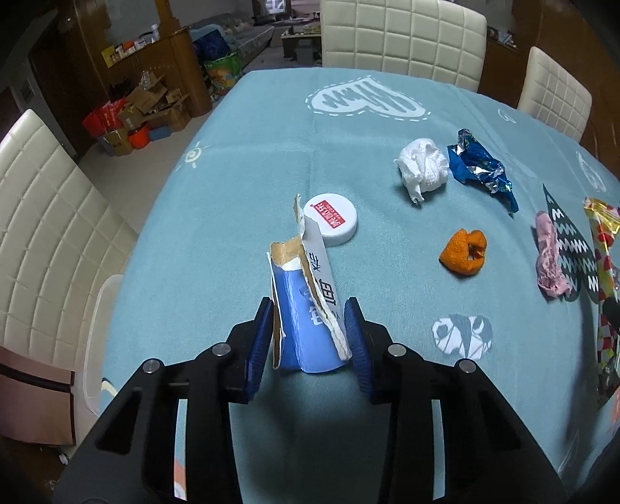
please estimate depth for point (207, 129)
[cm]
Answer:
The camera is 25.7 cm from point (207, 129).
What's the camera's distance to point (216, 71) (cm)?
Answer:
Estimated at 170.4 cm.
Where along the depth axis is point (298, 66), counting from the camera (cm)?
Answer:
Estimated at 222.8 cm.
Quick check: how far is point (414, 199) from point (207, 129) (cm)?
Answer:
25.4 cm or so.
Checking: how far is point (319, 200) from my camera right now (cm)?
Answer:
Its depth is about 16.9 cm.
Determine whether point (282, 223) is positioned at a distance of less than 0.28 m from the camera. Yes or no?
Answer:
Yes.
